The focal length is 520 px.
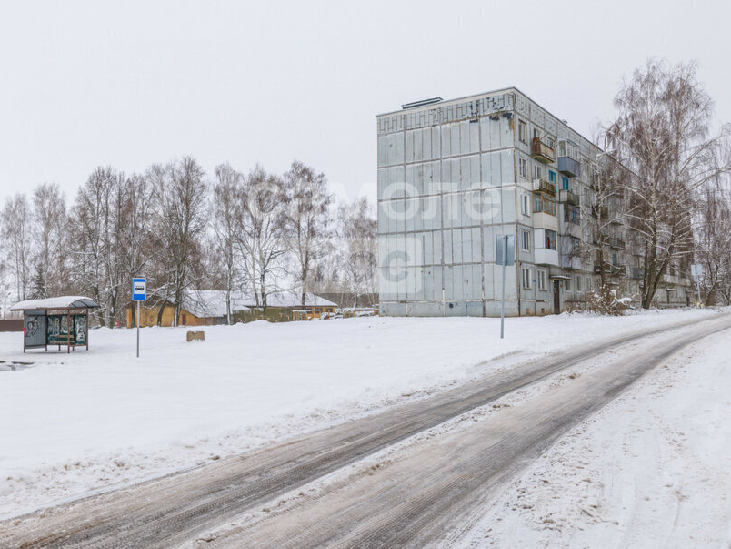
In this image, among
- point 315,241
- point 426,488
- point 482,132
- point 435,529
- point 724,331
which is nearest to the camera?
point 435,529

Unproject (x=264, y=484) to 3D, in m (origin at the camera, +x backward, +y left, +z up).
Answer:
(-4.52, 0.87, -1.80)

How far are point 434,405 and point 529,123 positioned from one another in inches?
1314

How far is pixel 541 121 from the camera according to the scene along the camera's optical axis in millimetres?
38503

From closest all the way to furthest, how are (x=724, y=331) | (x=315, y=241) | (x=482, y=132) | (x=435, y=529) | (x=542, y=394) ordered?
(x=435, y=529), (x=542, y=394), (x=724, y=331), (x=482, y=132), (x=315, y=241)

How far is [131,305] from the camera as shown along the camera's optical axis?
5068 cm

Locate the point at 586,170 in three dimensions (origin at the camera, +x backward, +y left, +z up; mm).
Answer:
(-45132, -19338, 9053)

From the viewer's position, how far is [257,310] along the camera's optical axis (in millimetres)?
44312

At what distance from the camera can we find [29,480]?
478 cm

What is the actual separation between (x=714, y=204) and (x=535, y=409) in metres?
30.4

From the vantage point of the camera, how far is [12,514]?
4013 mm

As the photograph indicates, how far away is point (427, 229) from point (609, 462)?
3322cm

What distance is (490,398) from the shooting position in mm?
7985

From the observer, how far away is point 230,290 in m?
42.0

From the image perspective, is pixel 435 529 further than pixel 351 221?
No

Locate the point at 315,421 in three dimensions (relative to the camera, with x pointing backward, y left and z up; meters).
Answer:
(-6.86, 0.64, -1.92)

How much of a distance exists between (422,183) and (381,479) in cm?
3457

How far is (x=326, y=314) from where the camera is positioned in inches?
2294

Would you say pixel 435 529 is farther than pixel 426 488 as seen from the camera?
No

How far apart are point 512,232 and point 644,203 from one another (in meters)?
8.20

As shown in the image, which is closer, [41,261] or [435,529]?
[435,529]

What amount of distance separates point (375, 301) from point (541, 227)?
138 ft

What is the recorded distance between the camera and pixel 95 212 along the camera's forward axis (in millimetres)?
40808
